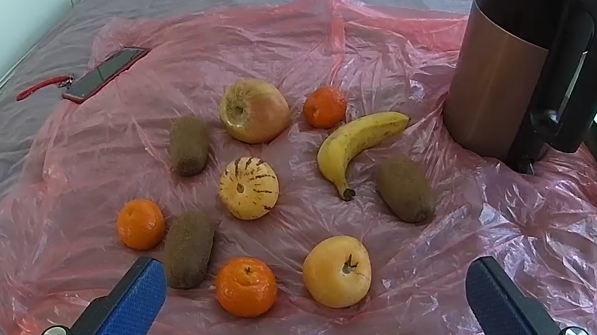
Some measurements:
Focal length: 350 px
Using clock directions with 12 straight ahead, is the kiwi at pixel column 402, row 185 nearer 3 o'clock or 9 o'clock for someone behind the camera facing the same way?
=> 3 o'clock.
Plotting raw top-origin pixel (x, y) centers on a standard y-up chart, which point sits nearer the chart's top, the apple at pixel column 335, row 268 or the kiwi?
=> The apple.
